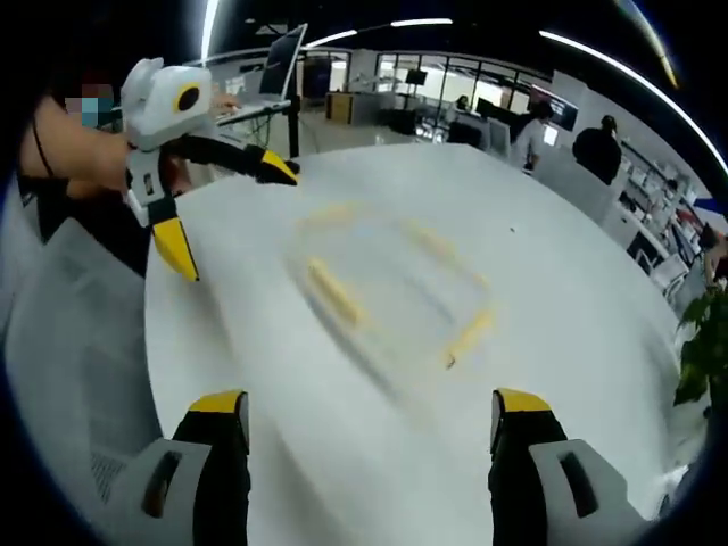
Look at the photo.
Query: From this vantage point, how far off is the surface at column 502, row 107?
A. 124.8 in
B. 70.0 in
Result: A
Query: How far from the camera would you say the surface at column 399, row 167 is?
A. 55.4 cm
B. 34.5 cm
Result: A
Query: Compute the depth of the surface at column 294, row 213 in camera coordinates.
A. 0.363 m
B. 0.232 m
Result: A
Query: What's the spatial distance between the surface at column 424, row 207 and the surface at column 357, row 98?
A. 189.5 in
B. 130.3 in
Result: A
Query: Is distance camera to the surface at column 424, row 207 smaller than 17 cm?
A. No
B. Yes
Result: A
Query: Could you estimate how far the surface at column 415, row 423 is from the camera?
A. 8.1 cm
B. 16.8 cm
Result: B
